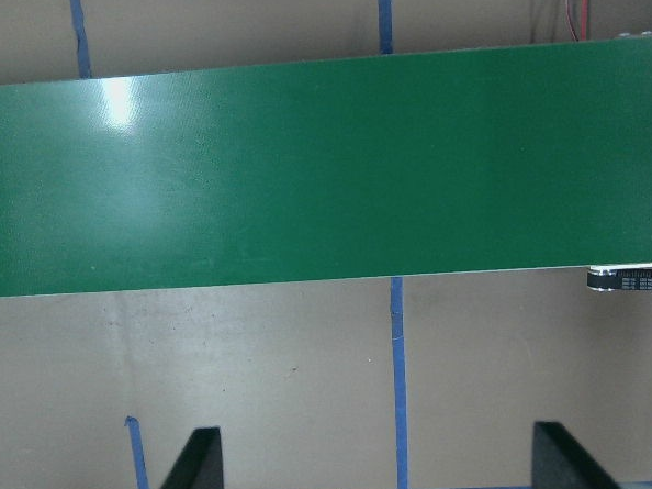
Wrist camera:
Which is the more distant of the surface at (71, 265) and the surface at (425, 428)? Answer: the surface at (425, 428)
Where along the depth axis is the surface at (564, 348), counting from the camera? Answer: approximately 440mm
The surface at (58, 23) vs the surface at (396, 163): how much deeper into the scene is the first? Answer: approximately 65mm
Tell me how far it is between the surface at (396, 163) and the surface at (350, 40). Answer: approximately 121mm
distance from camera to the surface at (76, 63)? Answer: approximately 415mm
Please verify whether the lens is less than 300mm from the surface at (350, 40). Reply YES or NO. Answer: NO
dist the surface at (564, 348) to the surface at (58, 23)? Answer: approximately 498mm
